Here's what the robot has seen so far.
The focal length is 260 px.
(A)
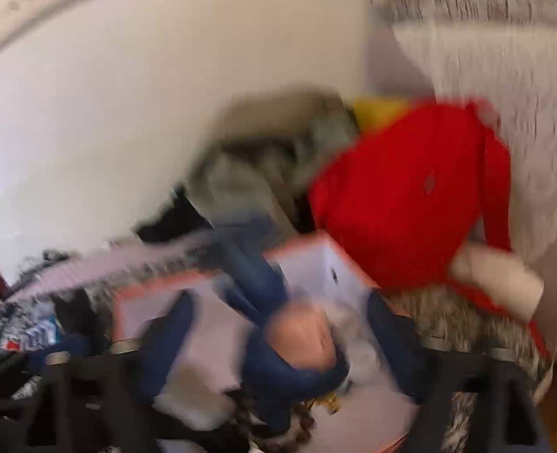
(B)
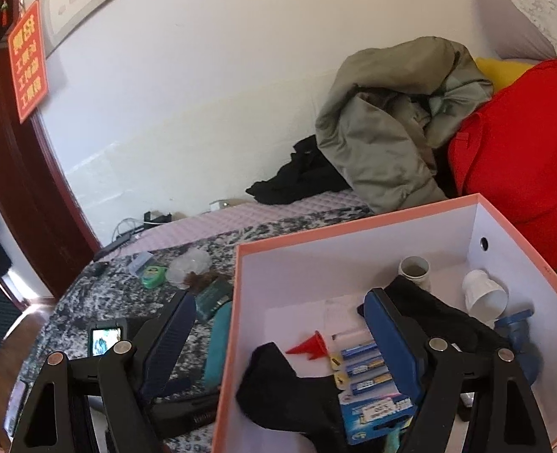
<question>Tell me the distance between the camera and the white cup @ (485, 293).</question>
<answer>24.5 centimetres.</answer>
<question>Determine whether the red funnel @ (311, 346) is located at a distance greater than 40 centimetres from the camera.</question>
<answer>No.</answer>
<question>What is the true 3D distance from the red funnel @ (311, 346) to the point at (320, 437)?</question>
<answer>12.6 centimetres.</answer>
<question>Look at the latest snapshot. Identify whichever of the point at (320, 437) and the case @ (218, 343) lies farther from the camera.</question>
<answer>The case @ (218, 343).</answer>
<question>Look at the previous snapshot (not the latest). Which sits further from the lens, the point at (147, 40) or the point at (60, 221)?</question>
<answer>The point at (60, 221).</answer>
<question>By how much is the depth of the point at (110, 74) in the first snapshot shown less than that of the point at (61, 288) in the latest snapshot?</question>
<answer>80.4 centimetres.</answer>
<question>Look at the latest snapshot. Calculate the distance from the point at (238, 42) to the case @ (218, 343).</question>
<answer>72.7 centimetres.</answer>
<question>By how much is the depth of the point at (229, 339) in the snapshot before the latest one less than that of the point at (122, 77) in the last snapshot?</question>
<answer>25.5 centimetres.</answer>
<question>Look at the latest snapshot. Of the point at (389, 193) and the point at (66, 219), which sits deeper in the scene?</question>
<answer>The point at (66, 219).</answer>
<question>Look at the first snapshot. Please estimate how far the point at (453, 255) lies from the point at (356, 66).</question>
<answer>69.6 centimetres.</answer>
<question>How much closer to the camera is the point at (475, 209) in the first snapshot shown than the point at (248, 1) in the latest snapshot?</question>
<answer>10.9 centimetres.</answer>
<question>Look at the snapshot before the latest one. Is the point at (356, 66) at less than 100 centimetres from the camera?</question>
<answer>Yes.</answer>
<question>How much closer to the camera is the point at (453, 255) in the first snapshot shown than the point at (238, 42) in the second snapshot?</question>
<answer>15.0 centimetres.</answer>
